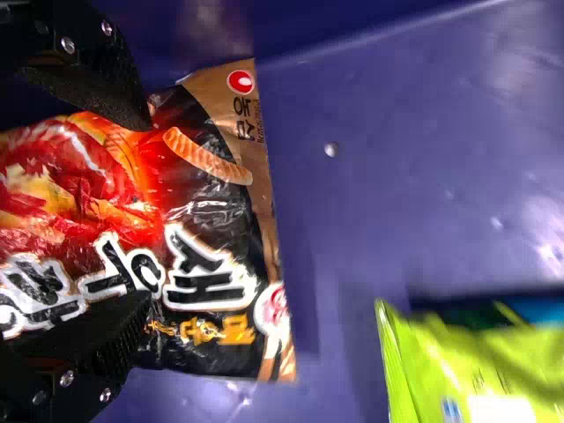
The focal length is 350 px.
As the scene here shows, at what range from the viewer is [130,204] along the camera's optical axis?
0.18m

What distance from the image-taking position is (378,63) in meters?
0.18

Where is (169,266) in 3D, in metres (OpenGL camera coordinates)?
(-0.059, -0.029, -0.177)

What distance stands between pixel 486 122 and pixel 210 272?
6.21 inches

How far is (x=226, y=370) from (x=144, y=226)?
0.09 m

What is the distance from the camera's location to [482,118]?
173 mm

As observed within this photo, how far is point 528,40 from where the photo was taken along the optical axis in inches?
6.61

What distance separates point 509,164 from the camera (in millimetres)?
170

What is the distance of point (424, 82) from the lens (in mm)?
179

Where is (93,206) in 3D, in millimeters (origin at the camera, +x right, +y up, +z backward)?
(-100, 1, -179)

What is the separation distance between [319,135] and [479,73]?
0.282 feet

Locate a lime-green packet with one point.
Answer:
(466, 374)

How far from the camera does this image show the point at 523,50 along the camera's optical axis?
0.553ft

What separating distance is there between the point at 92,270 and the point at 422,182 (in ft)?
0.59

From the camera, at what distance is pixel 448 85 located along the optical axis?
6.96 inches
